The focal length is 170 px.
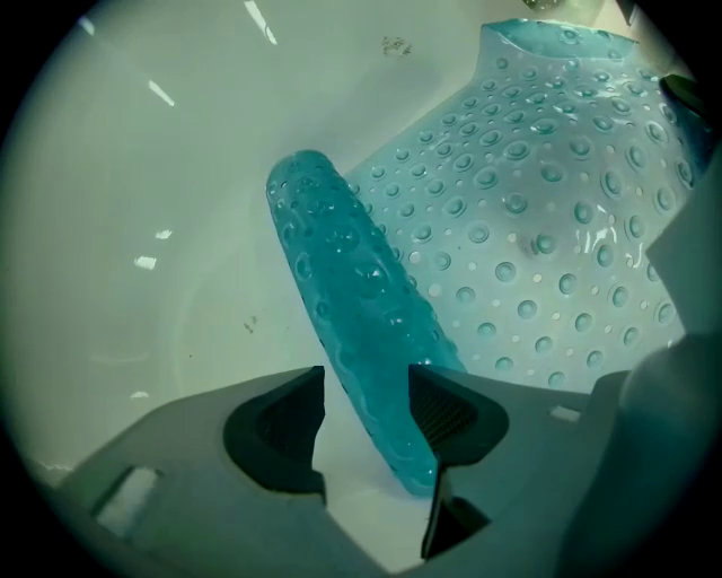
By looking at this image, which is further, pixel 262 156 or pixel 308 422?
pixel 262 156

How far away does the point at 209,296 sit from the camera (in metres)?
0.191

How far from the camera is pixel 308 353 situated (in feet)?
0.611

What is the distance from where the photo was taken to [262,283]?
205mm

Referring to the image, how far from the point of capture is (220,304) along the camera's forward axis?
0.190 metres

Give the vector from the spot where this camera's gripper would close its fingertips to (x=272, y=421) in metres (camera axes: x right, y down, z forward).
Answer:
(-0.039, -0.007, -0.064)

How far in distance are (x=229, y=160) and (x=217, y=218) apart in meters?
0.088

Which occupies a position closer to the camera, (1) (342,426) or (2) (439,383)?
(2) (439,383)

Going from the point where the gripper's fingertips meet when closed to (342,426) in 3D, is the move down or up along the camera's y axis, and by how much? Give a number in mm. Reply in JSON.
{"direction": "down", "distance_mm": 102}

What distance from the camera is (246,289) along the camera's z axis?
201mm

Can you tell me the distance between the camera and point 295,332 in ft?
0.632

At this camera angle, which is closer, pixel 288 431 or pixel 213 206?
pixel 288 431

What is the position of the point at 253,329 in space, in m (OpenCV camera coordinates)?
(-0.137, 0.052, 0.187)

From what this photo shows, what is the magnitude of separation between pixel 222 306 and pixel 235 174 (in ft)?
0.623

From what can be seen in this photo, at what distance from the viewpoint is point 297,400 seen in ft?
0.201

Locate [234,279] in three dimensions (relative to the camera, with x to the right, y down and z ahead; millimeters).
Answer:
(-178, -10, 202)

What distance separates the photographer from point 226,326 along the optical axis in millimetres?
183

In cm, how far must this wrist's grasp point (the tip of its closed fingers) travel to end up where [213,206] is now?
30.8

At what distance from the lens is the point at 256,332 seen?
187 mm

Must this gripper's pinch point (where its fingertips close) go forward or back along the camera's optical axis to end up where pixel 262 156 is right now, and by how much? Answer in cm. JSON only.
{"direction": "forward", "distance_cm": 7.6}

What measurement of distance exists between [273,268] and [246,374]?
14.0 cm

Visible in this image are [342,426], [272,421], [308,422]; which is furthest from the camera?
[342,426]

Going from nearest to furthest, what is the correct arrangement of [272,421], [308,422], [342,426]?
1. [272,421]
2. [308,422]
3. [342,426]

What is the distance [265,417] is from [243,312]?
193mm

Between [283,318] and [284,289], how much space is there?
3.8 centimetres

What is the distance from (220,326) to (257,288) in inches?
2.88

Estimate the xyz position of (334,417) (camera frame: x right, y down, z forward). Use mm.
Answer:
(-32, 145, 162)
